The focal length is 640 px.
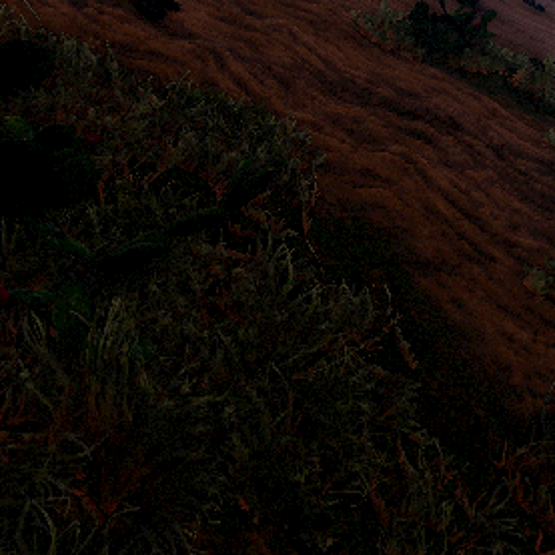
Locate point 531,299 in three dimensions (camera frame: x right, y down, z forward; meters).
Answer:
(1.15, 0.07, 3.09)

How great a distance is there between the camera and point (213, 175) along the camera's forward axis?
8.63ft

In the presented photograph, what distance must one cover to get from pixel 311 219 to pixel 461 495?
1.10 m

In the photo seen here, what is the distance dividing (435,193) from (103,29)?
214cm

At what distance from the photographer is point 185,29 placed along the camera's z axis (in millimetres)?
4062

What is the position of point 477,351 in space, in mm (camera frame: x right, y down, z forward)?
(742, 250, 2566)

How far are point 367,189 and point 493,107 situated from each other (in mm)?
3020

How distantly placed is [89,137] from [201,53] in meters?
1.92

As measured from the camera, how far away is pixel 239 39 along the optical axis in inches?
174

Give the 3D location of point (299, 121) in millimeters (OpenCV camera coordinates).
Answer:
(124, -916, 3629)

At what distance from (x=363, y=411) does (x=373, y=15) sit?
240 inches

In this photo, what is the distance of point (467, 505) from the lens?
1893 mm

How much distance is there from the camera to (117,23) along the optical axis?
11.9 feet

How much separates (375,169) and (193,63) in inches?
49.0

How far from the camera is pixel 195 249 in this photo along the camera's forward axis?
224 cm

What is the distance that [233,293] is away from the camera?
82.8 inches

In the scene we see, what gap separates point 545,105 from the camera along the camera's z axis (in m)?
6.48

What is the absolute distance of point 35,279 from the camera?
1842 mm
